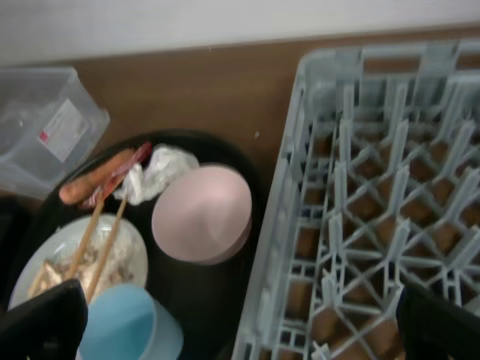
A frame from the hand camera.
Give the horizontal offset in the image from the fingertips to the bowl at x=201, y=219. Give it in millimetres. 47 mm left
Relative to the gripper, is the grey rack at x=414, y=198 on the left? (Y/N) N
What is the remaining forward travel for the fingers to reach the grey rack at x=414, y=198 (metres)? About 0.240 m
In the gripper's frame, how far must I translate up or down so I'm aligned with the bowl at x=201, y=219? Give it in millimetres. 147 mm down
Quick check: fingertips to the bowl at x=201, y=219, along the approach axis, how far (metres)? About 0.283 m
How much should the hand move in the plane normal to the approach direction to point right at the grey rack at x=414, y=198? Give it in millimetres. 191 mm right, 94 mm down
